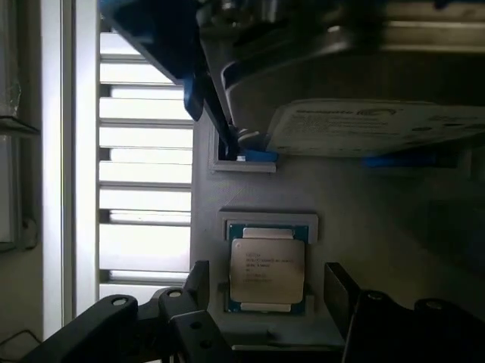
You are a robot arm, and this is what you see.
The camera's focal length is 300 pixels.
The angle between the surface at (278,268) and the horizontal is 3°.
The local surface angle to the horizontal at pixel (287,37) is 88°.
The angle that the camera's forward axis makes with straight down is 5°.
